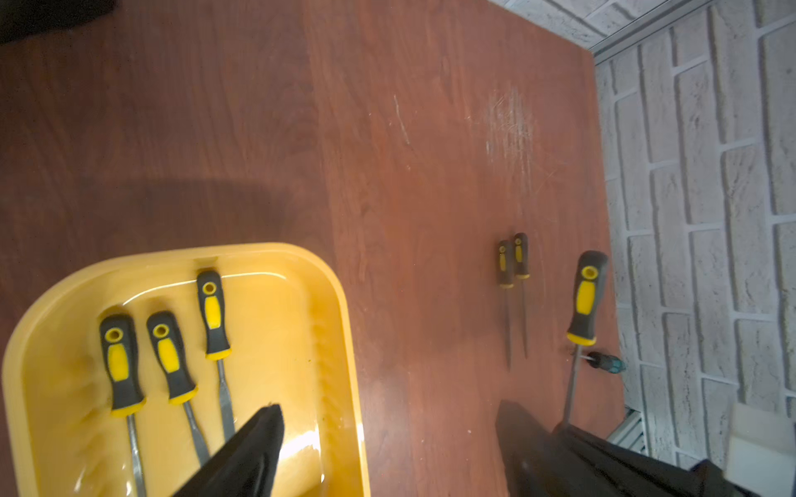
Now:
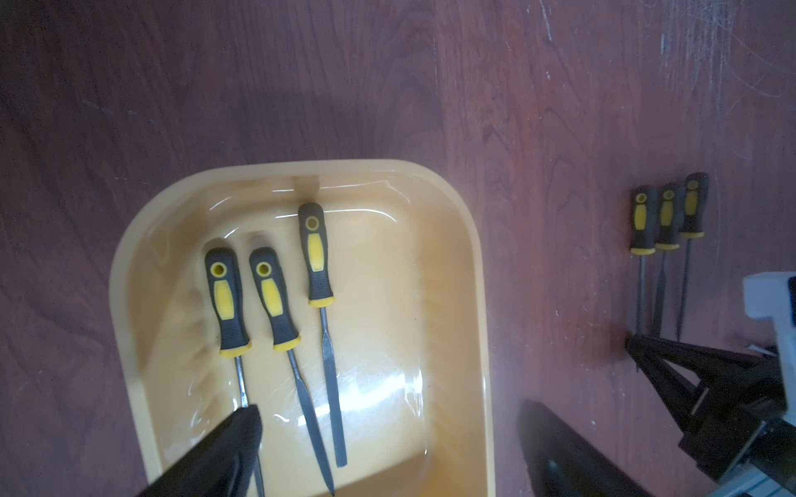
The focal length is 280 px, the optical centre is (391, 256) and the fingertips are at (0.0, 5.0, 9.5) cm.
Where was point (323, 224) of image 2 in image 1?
[220, 287]
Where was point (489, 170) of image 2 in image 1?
[368, 235]
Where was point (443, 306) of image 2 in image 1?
[329, 349]
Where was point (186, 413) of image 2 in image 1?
[70, 477]
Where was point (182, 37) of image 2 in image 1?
[89, 138]
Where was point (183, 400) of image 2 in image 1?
[68, 463]
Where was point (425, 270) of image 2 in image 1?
[315, 319]
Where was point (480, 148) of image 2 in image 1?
[359, 220]
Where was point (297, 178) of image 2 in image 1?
[195, 258]
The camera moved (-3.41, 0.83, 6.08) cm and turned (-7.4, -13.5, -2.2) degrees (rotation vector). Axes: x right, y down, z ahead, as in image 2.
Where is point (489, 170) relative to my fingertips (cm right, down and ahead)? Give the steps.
Match in image 1: (368, 235)
Lens distortion: small
Without the rotation = (368, 235) rotated by (7.4, 13.5, 2.2) degrees = (436, 198)
Disparity in x = 436 - 489 = -53 px
Pixels from centre = 436 - 391 = 45 px
Depth = (focal length * move right - pixels from centre * move ahead) / disparity = (280 * (-3.41) - 45 * 6.08) / (-53) = (-954.8 - 273.6) / (-53) = -1228.4 / (-53) = 23.2 cm
Right of the camera ≈ 8.2 cm
Down from the camera ≈ -6.7 cm
From the fingertips = (right, down, depth) - fingertips = (8.2, -6.7, 23.2) - (0.0, 5.0, 9.5) = (8.2, -11.7, 13.7) cm
Between the fingers? no
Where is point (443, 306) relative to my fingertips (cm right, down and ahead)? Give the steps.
Match in image 1: (329, 349)
Lens distortion: small
Without the rotation = (329, 349) rotated by (7.4, 13.5, 2.2) degrees = (394, 307)
Disparity in x = 394 - 443 = -49 px
Pixels from centre = 394 - 391 = 3 px
Depth = (focal length * move right - pixels from centre * move ahead) / disparity = (280 * (-3.41) - 3 * 6.08) / (-49) = (-954.8 - 18.24) / (-49) = -973.04 / (-49) = 19.9 cm
Right of the camera ≈ 3.7 cm
Down from the camera ≈ 3.3 cm
From the fingertips = (right, down, depth) - fingertips = (3.7, 3.3, 19.9) - (0.0, 5.0, 9.5) = (3.7, -1.7, 10.4) cm
Between the fingers? no
